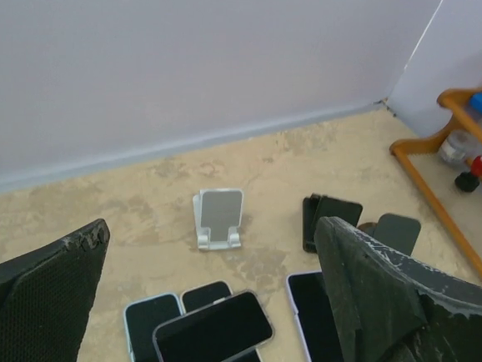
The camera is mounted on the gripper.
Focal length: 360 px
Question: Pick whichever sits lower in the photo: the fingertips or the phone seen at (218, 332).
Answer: The phone seen at (218, 332) is lower in the photo.

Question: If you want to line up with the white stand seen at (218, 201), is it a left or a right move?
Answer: Confirmed: left.

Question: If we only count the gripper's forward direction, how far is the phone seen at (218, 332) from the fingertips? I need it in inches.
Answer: That'd be 2.8 inches.

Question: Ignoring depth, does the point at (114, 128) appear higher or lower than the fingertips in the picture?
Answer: The point at (114, 128) is higher in the picture.

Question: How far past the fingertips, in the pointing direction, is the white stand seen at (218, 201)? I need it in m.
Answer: That'd be 0.239 metres.

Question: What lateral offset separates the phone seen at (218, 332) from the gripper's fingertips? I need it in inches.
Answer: My estimate is 0.7 inches to the left.

